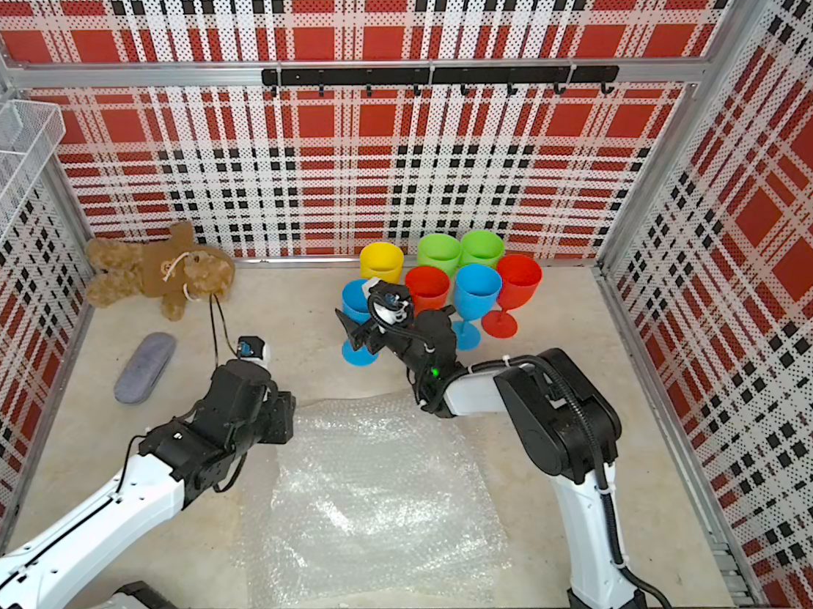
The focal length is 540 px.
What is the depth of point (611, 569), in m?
0.63
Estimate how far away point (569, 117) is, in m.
1.00
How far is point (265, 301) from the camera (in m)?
1.18
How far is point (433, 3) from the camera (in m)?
0.84
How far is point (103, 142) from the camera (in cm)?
103.5
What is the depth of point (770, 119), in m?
0.81
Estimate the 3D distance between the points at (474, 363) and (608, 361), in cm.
48.2
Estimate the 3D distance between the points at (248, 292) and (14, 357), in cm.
46.6
